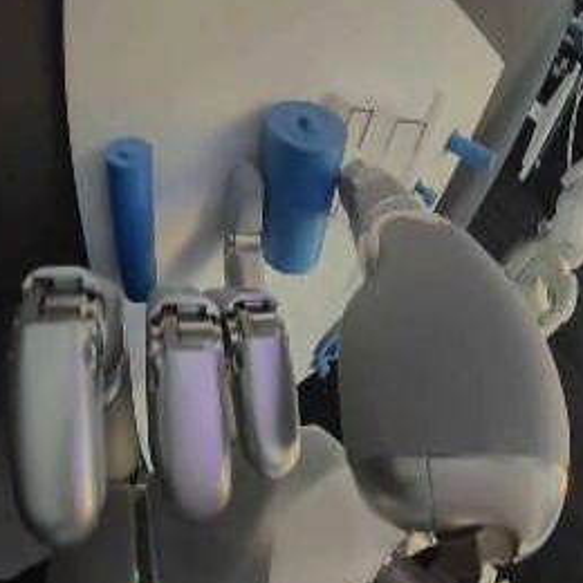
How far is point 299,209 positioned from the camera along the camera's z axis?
0.13 meters

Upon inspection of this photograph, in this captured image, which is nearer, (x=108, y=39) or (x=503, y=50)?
(x=108, y=39)

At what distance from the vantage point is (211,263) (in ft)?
0.49

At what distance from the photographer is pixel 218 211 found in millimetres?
131

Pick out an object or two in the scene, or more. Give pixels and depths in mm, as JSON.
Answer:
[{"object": "thinner blue peg", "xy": [128, 220], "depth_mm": 86}, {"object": "blue cylinder", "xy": [301, 184], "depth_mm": 117}]

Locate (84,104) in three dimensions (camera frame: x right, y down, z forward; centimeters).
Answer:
(-6.0, -4.2, 6.9)

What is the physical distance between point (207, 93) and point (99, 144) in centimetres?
3.9

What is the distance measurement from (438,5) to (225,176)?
15.6cm

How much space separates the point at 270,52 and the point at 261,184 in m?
0.04

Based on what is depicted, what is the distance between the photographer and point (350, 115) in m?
0.14

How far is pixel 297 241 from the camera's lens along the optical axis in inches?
5.42

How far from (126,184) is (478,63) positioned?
300mm

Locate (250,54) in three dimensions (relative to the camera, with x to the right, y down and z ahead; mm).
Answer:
(-15, -68, 95)

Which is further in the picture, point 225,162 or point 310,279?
point 310,279

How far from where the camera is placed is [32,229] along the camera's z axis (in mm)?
79

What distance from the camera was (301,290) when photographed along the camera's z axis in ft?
0.78

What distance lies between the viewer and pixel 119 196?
0.08 meters
